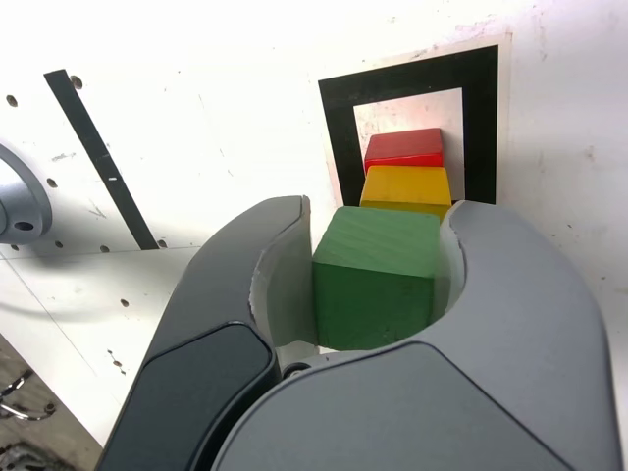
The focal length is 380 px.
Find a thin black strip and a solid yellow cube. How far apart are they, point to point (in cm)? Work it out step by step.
Thin black strip: at (57, 78), depth ≈ 26.3 cm
Solid yellow cube: at (406, 188), depth ≈ 17.9 cm
Difference across the image ≈ 23.7 cm
Depth difference = 26.3 − 17.9 = 8.4 cm
Distance = √(difference across the image² + depth difference²) = √(23.7² + 8.4²) = 25.1 cm
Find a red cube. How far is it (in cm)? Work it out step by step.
Pixel: (417, 147)
Edges: (366, 152), (442, 147)
Apparent size = √((442 − 366)² + (152 − 147)²) = 76 px
Actual size ≈ 4.0 cm
Depth = focal length × actual size / apparent size = 380 × 4.0 / 76 = 20.0 cm
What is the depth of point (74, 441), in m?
2.463
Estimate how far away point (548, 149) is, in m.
0.218
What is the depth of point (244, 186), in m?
0.278
